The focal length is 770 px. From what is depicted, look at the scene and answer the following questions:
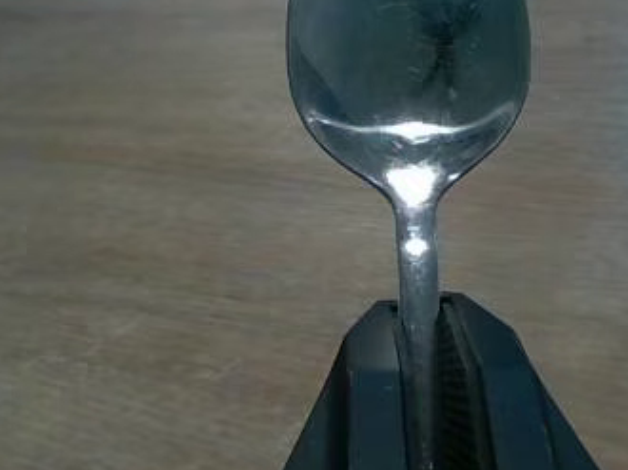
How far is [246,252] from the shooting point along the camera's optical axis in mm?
266

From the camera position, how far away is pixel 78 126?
372 mm

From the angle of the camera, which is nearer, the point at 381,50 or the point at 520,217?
the point at 381,50

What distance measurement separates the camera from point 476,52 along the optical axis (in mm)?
118

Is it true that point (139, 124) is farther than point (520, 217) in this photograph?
Yes

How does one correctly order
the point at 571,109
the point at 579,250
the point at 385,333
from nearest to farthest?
the point at 385,333
the point at 579,250
the point at 571,109

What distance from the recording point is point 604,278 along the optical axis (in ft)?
0.71

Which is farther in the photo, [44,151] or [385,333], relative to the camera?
[44,151]

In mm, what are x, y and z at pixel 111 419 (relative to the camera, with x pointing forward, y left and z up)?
(218, 56, -51)

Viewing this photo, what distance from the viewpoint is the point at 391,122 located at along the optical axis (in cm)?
12.0

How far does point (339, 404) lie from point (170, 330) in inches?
6.51

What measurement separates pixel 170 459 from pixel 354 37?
0.421ft

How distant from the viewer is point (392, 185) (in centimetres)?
12.0

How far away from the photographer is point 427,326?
0.10m

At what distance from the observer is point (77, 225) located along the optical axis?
0.30 m

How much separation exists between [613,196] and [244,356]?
126 millimetres

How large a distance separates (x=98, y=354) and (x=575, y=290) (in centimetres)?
14.2

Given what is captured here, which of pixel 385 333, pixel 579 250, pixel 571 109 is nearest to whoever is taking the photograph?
pixel 385 333

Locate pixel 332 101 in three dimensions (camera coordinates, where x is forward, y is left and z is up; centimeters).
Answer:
(12.5, -0.3, 2.1)

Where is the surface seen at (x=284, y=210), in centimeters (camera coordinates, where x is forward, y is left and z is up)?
(28.2, 1.0, 0.9)

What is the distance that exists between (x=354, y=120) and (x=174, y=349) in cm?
13.3

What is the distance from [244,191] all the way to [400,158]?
0.18 metres

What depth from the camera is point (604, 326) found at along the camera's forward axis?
0.20 metres
